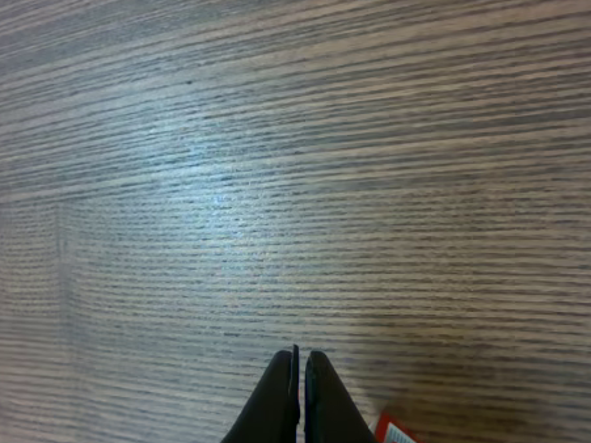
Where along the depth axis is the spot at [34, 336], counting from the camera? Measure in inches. 6.0 in
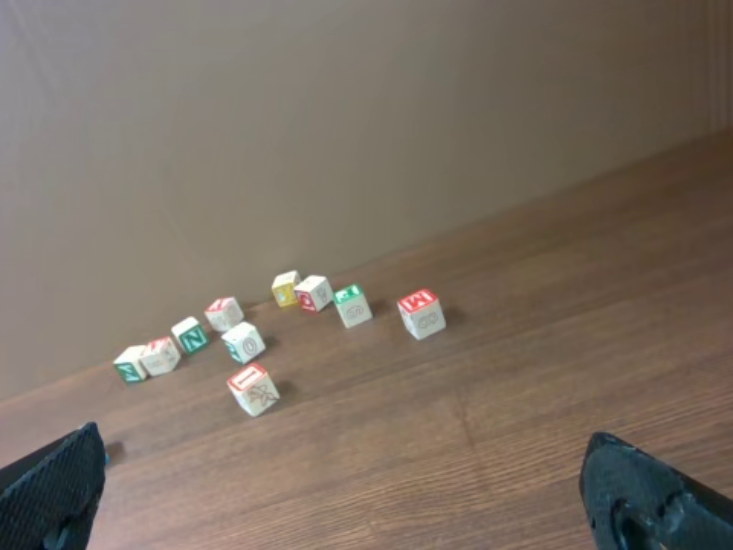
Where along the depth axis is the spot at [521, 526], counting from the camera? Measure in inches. 10.6 in
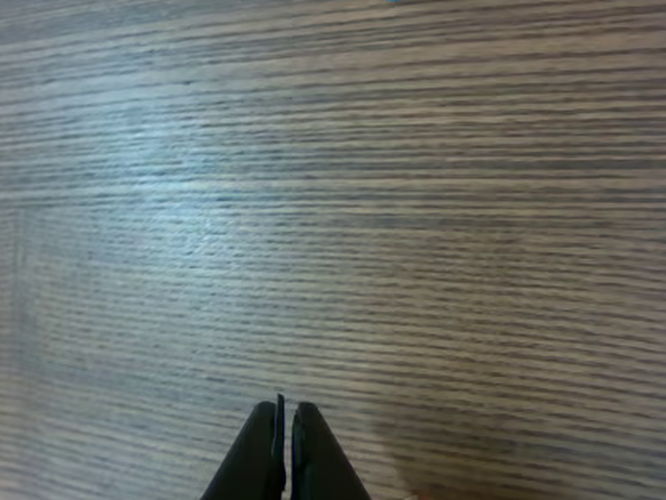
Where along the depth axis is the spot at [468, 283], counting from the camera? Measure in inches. 4.5 in
